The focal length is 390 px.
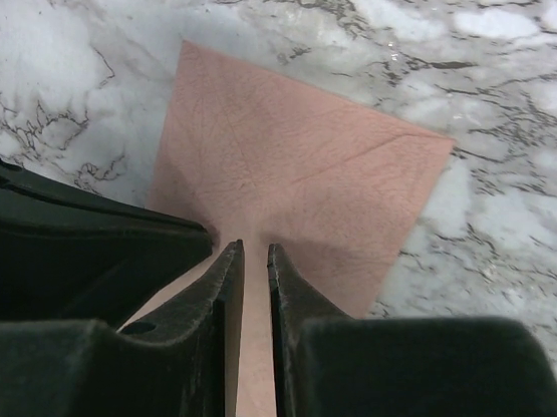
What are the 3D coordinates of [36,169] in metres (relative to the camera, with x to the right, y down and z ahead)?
(-0.124, -0.020, 0.197)

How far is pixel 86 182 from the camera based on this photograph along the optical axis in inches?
7.48

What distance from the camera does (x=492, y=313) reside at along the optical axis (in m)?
0.149

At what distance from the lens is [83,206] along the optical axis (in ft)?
0.431

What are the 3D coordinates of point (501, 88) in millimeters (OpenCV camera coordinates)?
(72, -39, 127)

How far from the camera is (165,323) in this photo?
2.97 inches

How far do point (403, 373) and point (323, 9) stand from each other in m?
0.134

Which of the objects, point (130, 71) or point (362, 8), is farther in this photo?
point (130, 71)

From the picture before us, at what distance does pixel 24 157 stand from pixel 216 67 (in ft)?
0.391

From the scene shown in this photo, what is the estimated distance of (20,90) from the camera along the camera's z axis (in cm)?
18.7

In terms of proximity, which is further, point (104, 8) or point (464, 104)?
point (104, 8)

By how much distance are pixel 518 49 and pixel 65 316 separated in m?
0.170

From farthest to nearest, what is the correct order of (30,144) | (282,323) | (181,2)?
(30,144) > (181,2) > (282,323)

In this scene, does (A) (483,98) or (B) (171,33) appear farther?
(B) (171,33)

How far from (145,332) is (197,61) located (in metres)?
0.117

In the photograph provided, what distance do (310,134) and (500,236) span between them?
0.077 m

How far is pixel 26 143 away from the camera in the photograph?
0.640 ft

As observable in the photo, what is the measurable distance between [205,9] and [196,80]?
2.7 centimetres

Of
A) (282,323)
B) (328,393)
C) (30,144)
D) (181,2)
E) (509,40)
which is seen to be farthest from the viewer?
(30,144)

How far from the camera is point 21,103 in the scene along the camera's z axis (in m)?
0.189

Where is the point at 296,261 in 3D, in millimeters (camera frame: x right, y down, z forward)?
(8, 22, 166)

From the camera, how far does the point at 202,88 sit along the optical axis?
0.516 feet

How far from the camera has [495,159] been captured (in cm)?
13.4
